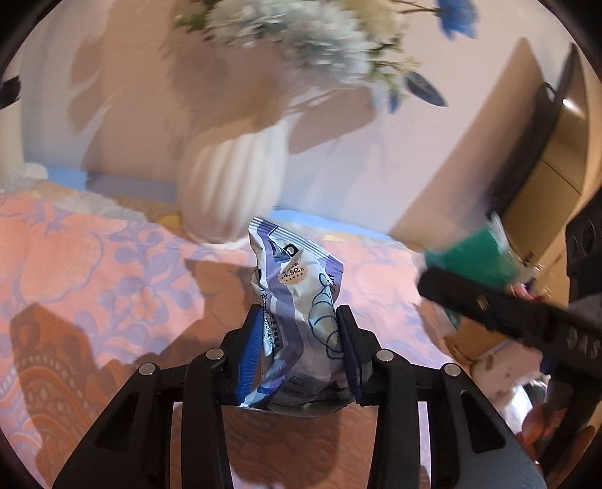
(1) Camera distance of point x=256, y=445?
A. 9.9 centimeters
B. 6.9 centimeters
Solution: A. 9.9 centimeters
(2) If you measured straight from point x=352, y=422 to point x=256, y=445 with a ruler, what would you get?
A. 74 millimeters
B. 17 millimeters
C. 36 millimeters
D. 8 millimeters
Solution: A. 74 millimeters
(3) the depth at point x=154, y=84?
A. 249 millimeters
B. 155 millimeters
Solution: B. 155 millimeters
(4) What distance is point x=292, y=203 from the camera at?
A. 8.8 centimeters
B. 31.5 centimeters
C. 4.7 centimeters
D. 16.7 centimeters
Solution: B. 31.5 centimeters
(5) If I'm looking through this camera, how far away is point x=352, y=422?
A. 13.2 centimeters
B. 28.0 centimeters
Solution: A. 13.2 centimeters
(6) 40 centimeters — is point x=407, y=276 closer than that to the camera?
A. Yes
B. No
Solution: A. Yes
